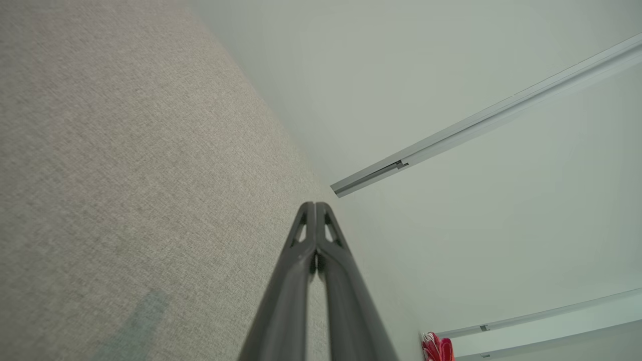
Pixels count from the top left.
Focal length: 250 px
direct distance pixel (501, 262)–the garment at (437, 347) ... 57.9 centimeters
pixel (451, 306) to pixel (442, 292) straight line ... 11.2 centimeters
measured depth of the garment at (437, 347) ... 50.4 centimeters
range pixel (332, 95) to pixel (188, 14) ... 37.3 centimeters
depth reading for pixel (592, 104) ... 57.9 centimeters
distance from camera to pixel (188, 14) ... 33.4 centimeters
